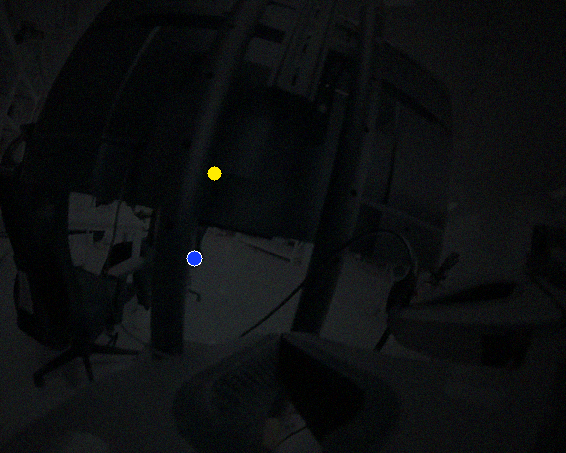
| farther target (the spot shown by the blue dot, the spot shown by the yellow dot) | the spot shown by the blue dot |
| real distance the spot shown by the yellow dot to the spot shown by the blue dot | 159 cm |
